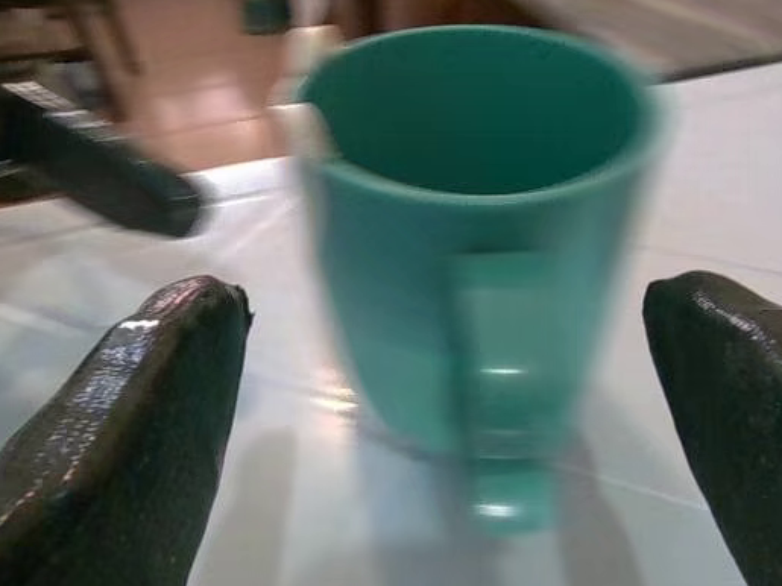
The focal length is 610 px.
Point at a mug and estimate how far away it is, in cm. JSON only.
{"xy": [477, 226], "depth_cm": 9.5}
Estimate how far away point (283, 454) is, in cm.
17.4
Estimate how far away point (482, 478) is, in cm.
9.9
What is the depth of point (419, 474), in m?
0.17
